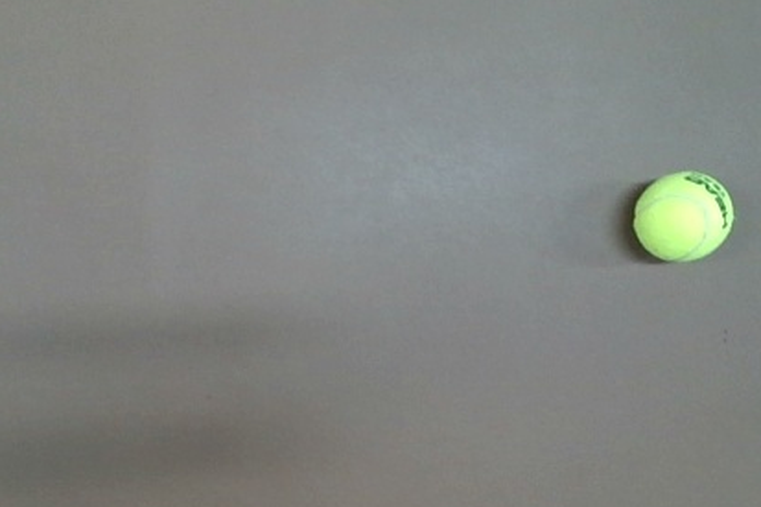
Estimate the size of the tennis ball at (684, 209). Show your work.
Real size: about 6.5 cm
Edge pixels: (684, 172), (684, 260)
Size in the image = 260 - 172 = 88 px
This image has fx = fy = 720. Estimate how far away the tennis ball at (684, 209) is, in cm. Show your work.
Distance from the camera = focal length * real size / size in the image = 720 * 6.5 / 88 = 53.2 cm
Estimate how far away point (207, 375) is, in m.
0.599
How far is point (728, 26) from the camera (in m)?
0.541
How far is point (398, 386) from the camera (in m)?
0.598
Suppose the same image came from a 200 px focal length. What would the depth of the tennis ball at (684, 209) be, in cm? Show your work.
Distance from the camera = focal length * real size / size in the image = 200 * 6.5 / 88 = 14.8 cm
